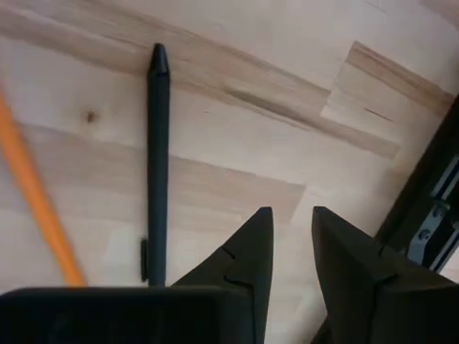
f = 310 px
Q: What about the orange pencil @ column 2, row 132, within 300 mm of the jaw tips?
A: Yes.
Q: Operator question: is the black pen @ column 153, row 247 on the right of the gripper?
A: No.
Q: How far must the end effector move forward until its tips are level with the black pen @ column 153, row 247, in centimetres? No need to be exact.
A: 5 cm.
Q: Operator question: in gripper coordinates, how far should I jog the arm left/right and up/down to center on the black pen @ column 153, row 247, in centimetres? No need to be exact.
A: 7 cm left, 4 cm down.
